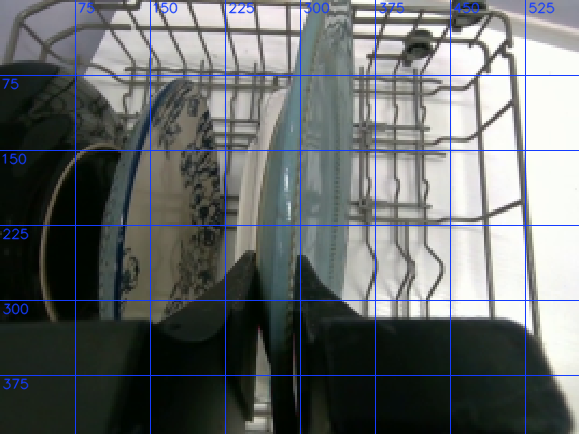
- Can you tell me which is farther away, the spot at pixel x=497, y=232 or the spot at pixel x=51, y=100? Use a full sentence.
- Comparing the spot at pixel x=51, y=100 and the spot at pixel x=497, y=232, the more distant object is the spot at pixel x=497, y=232.
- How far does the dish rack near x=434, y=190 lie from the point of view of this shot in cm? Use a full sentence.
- The range from the camera to the dish rack near x=434, y=190 is 36.3 cm.
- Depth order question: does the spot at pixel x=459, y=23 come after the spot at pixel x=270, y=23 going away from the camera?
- no
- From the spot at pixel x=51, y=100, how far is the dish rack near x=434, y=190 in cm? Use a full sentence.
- The direct distance between the spot at pixel x=51, y=100 and the dish rack near x=434, y=190 works out to 33.0 cm.
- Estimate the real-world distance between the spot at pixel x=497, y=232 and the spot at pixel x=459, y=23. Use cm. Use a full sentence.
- The distance separating the spot at pixel x=497, y=232 and the spot at pixel x=459, y=23 is roughly 20.0 cm.
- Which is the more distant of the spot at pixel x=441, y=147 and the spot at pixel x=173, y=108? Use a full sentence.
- Between the spot at pixel x=441, y=147 and the spot at pixel x=173, y=108, the object deeper in the scene is the spot at pixel x=441, y=147.
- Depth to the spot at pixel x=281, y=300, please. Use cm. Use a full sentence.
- The camera depth at the spot at pixel x=281, y=300 is 10.2 cm.
